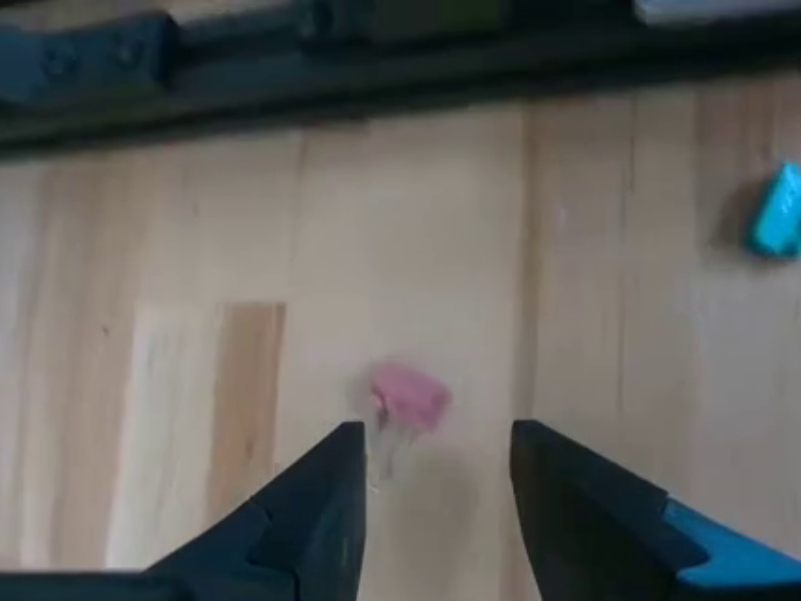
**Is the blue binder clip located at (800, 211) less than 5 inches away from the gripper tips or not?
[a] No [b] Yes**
b

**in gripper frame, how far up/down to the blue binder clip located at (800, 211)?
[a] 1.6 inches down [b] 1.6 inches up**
b

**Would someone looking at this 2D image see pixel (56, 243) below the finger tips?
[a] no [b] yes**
a

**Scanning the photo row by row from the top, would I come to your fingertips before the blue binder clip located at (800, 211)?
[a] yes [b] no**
b

